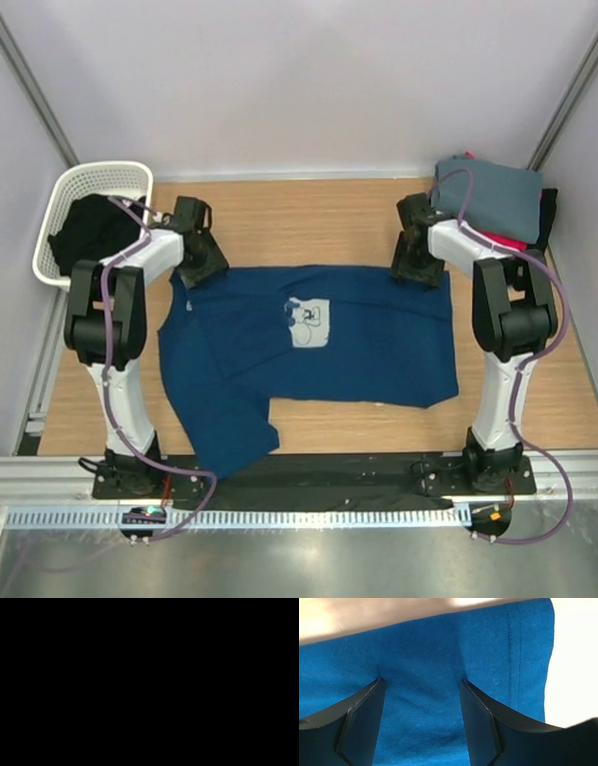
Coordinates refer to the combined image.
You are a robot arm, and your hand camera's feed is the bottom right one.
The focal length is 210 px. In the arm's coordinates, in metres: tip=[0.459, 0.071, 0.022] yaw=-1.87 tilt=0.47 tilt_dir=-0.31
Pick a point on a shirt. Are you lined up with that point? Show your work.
Shirt: at (424, 649)
Going straight down, the gripper lands at: (420, 684)
Gap right in the image ~ 0.002 m
Gap up in the image ~ 0.027 m
Image right, in the arm's axes = (cos(yaw), sin(yaw)) = (cos(-1.87), sin(-1.87)) = (-0.295, -0.956)
Image up, in the arm's axes = (-sin(yaw), cos(yaw)) = (0.956, -0.295)
Move = gap right * image right + gap up * image up = 0.002 * (-0.295, -0.956) + 0.027 * (0.956, -0.295) = (0.025, -0.010) m
Goal = tip + move = (0.459, 0.071) + (0.025, -0.010) = (0.484, 0.061) m
Distance to move = sqrt(0.025**2 + (-0.010)**2) = 0.027 m
Lined up (within 0.02 m)? 0.027 >= 0.02, so no
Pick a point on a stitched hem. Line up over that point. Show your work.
Stitched hem: at (516, 654)
Going straight down, the gripper lands at: (420, 684)
Gap right in the image ~ 0.063 m
Gap up in the image ~ 0.024 m
Image right, in the arm's axes = (cos(yaw), sin(yaw)) = (cos(-1.87), sin(-1.87)) = (-0.295, -0.956)
Image up, in the arm's axes = (-sin(yaw), cos(yaw)) = (0.956, -0.295)
Move = gap right * image right + gap up * image up = 0.063 * (-0.295, -0.956) + 0.024 * (0.956, -0.295) = (0.004, -0.067) m
Goal = tip + move = (0.459, 0.071) + (0.004, -0.067) = (0.463, 0.004) m
Distance to move = sqrt(0.004**2 + (-0.067)**2) = 0.067 m
Lined up already (within 0.02 m)? 0.067 >= 0.02, so no
